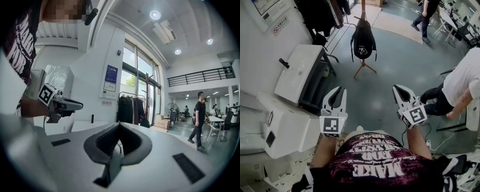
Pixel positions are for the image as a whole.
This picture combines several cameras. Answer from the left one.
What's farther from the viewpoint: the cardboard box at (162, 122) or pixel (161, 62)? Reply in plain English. Between the cardboard box at (162, 122) and pixel (161, 62), the one lying at greater depth is pixel (161, 62).
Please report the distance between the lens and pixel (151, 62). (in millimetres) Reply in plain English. Looking through the camera, pixel (151, 62) is about 3454 mm away.
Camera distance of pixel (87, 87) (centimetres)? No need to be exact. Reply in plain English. Measured from the camera, pixel (87, 87) is 110 cm away.
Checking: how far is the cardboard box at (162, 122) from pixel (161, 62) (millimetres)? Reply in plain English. The Euclidean distance from the cardboard box at (162, 122) to pixel (161, 62) measures 4518 mm.
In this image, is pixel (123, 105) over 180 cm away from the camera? No
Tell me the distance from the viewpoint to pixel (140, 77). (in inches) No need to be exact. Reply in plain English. In this image, the depth of pixel (140, 77) is roughly 96 in.
